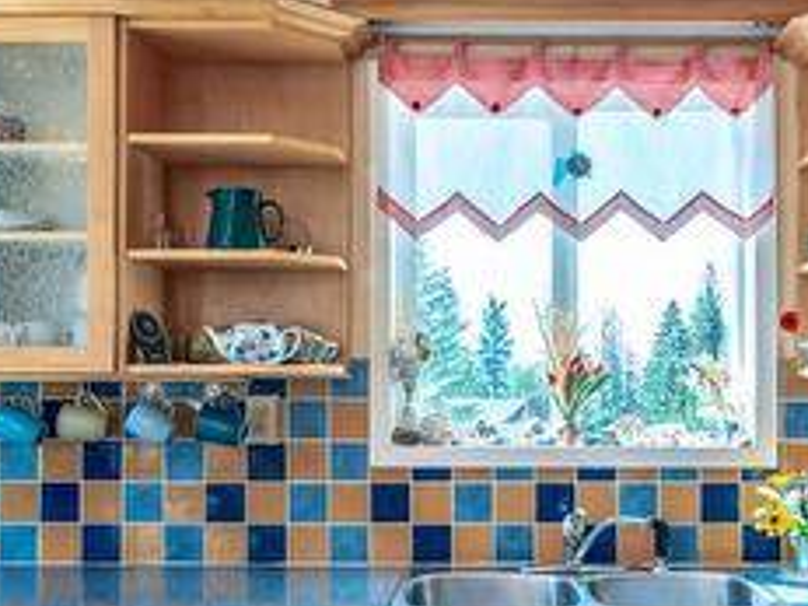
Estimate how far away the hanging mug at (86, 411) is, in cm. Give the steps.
Opposite edges: (55, 416), (110, 416)
Physical size ≈ 12.5 cm
Size in pixels = 110 - 55 = 55 px
Focal length ≈ 1060 px
Distance = focal length · physical size / size in pixels = 1060 · 12.5 / 55 = 240.9 cm
